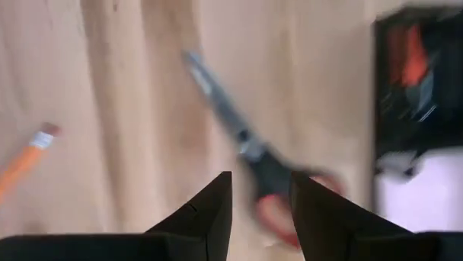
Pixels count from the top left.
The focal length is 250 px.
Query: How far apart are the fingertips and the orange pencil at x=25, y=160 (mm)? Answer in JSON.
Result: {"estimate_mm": 195}
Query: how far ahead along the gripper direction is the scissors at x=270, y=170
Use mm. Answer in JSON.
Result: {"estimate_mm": 84}
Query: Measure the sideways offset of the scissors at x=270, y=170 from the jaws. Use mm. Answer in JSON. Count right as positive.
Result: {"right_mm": 14}
